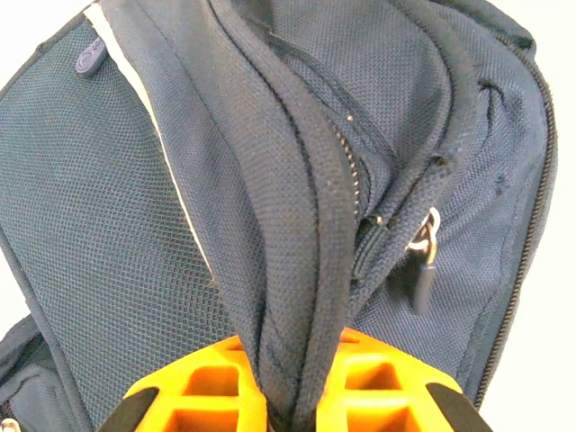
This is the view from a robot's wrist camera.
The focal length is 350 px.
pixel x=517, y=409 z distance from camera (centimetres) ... 18.3
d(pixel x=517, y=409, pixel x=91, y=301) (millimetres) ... 213
